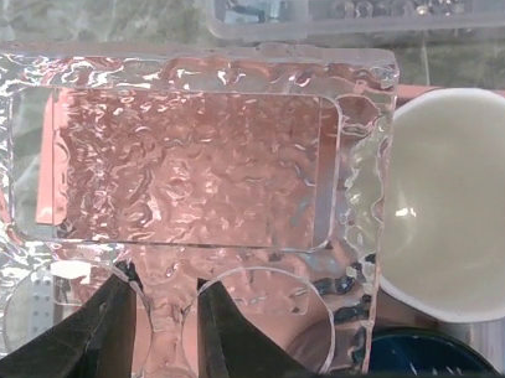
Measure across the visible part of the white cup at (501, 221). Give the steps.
Physical size: about 7.7 cm
Endpoints: (501, 97), (501, 316)
Apparent size = 316 - 97 = 219 px
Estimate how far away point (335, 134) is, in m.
0.127
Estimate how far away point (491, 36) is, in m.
0.302
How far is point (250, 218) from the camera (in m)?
0.135
